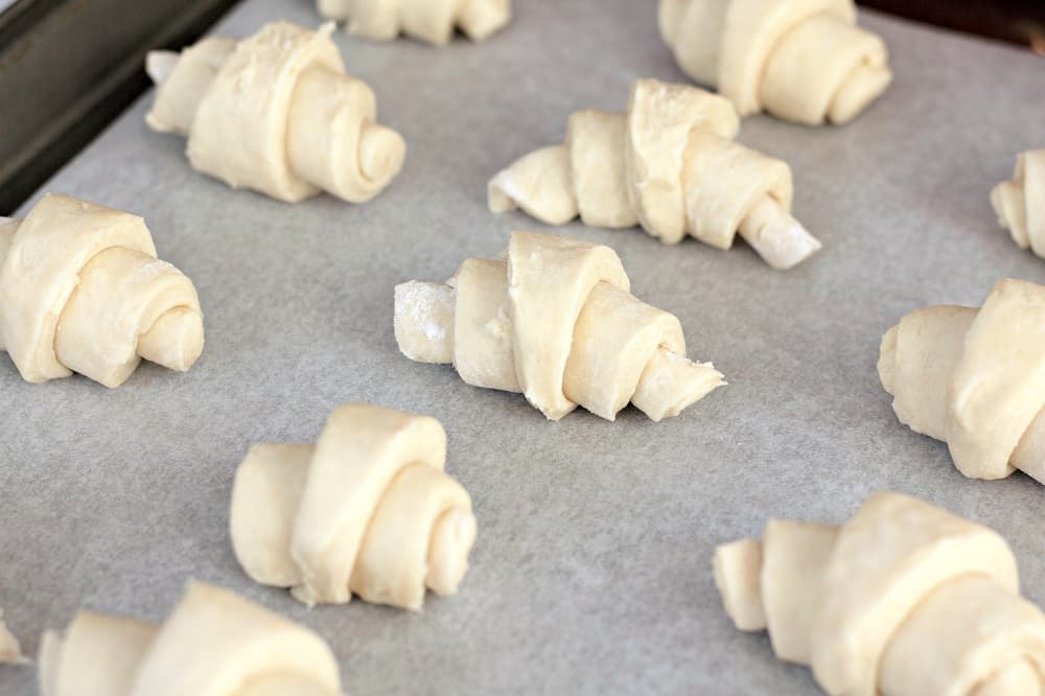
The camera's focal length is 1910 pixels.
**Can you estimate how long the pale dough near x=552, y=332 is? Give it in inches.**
3.9 inches.

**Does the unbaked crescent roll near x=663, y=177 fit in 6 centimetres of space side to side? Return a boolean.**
True

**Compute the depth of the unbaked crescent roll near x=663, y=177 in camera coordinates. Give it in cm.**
62.4 centimetres.

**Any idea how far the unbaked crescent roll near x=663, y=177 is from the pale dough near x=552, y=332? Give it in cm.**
9.2 centimetres.

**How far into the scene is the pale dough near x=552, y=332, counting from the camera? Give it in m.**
0.557 metres.

